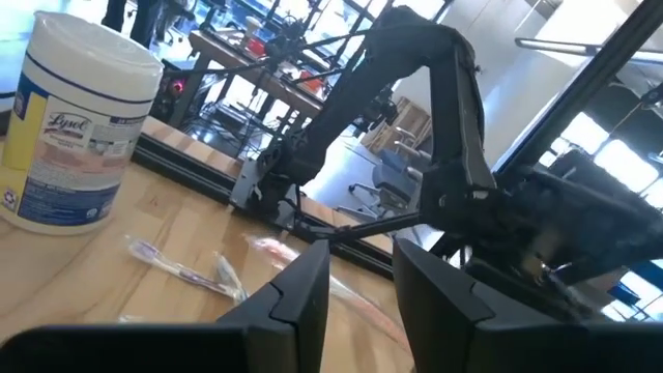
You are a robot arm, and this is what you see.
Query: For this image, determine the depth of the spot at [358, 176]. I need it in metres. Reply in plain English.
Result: Its depth is about 3.80 m.
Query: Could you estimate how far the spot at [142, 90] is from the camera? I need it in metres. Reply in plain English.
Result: 0.32 m, roughly.
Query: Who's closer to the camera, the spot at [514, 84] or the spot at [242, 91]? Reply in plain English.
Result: That's the spot at [242, 91].
